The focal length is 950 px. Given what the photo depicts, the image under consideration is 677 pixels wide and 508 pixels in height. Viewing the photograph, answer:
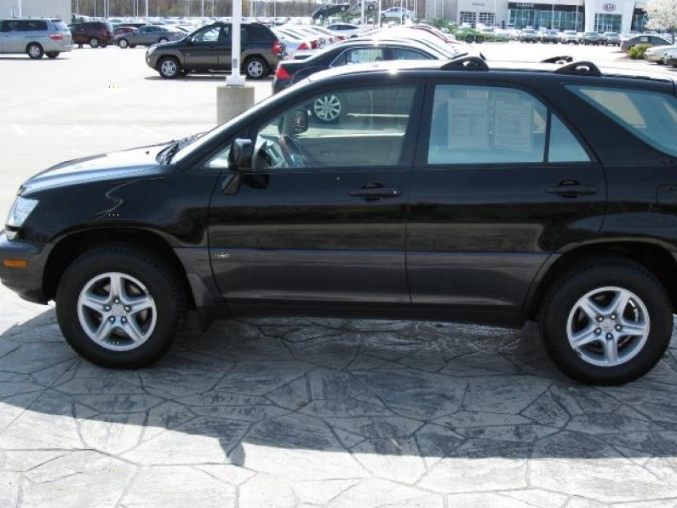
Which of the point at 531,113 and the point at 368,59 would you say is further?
the point at 368,59

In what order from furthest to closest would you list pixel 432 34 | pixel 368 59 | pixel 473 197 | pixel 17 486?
pixel 432 34 > pixel 368 59 > pixel 473 197 > pixel 17 486

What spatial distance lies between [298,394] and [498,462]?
1.26 m

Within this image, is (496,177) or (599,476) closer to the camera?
(599,476)

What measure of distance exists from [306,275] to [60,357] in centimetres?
162

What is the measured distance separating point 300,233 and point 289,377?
0.85m

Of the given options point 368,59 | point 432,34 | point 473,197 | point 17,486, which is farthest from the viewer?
point 432,34

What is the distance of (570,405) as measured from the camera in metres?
5.10

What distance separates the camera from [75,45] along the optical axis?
53274 millimetres

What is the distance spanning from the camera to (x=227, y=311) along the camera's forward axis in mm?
5466

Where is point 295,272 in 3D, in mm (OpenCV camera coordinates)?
(-240, 101, 5304)

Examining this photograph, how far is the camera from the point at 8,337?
6.06m

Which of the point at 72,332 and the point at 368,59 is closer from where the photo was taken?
the point at 72,332

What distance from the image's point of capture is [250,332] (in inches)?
246

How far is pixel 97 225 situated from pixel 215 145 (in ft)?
2.62

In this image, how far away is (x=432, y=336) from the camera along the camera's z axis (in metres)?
6.19

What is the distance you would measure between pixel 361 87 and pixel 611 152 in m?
1.44

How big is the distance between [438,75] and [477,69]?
0.78 ft

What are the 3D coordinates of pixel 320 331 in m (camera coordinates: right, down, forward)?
(-0.12, 0.51, 6.29)

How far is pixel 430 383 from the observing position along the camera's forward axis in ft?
17.6

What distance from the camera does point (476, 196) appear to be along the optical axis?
513 cm

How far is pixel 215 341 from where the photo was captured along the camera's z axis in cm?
609

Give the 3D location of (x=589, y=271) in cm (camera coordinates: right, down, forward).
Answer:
(137, 10, 514)
